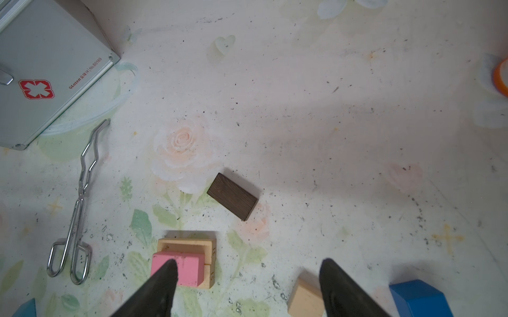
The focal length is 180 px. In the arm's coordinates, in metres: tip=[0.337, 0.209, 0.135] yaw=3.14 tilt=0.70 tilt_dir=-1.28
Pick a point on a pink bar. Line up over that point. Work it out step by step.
Pink bar: pixel (192, 269)
Going straight down, the gripper lands at: (271, 234)
Gap right in the image ≈ -0.084 m
Gap up in the image ≈ -0.032 m
Image right, in the arm's axes = (cos(yaw), sin(yaw)) = (cos(3.14), sin(3.14)) = (-1.000, 0.002)
Image up, in the arm's axes = (-sin(yaw), cos(yaw)) = (-0.002, -1.000)
Move = gap right * image right + gap up * image up = -0.084 * (-1.000, 0.002) + (-0.032) * (-0.002, -1.000) = (0.084, 0.032) m
New position = tip + move = (0.337, 0.209) + (0.084, 0.032) = (0.421, 0.241) m
Length of the move = sqrt(0.084^2 + 0.032^2) = 0.090 m
Lined up before the move (within 0.02 m)? 0.090 >= 0.02, so no
